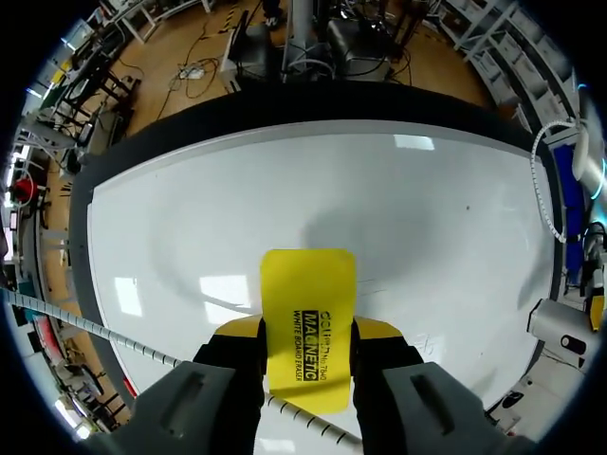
Where along the depth axis is point (x=345, y=372), counting from the camera?
=> 9 cm.
Depth estimate for point (x=316, y=300), please.
=> 9 cm.
Estimate the distance that separates point (x=345, y=372) and point (x=394, y=227).
=> 13 cm.
Camera-to-point (x=151, y=153) range?
=> 17 cm.
How far off is point (x=280, y=218) from whoever took this picture?
=> 17 cm.
camera to point (x=309, y=355) longer than camera to point (x=370, y=274)? True or false?
=> False.
Tell me the distance between the camera and point (x=394, y=227).
=> 17 cm.
